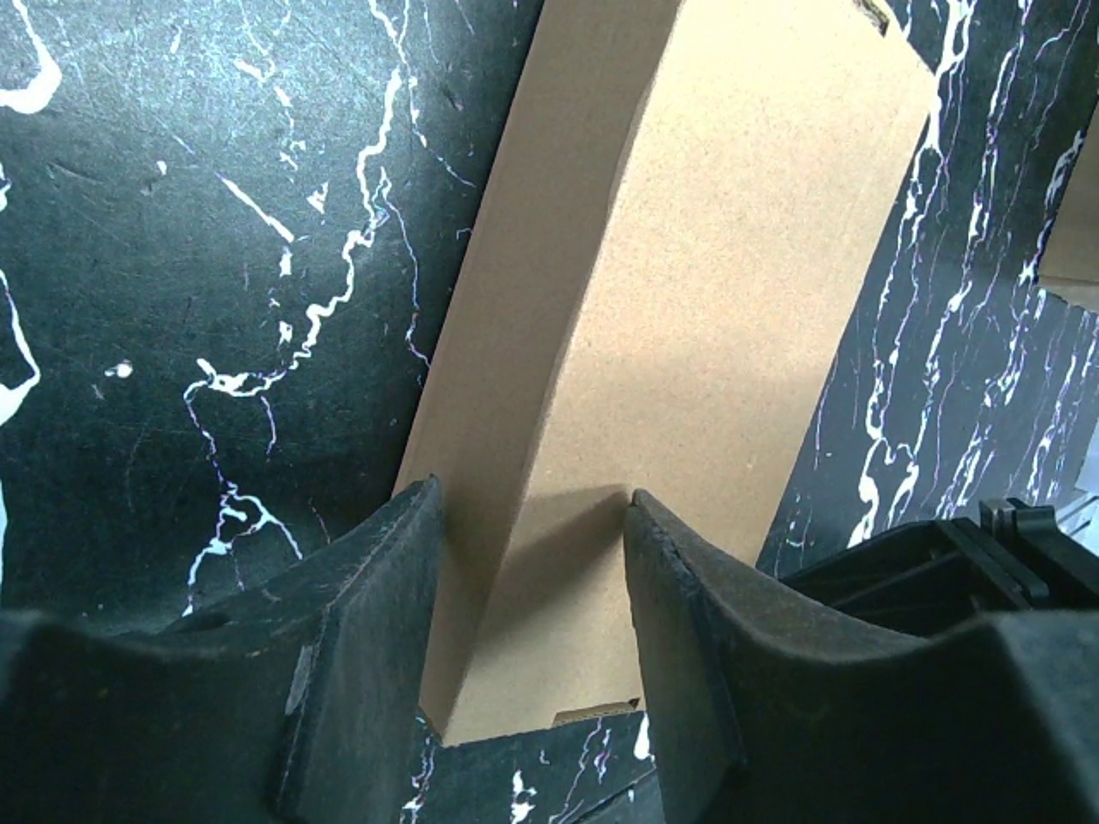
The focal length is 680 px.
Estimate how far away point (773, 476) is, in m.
0.181
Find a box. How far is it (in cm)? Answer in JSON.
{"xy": [704, 158], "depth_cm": 13.3}
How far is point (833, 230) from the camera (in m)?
0.165
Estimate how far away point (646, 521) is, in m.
0.119
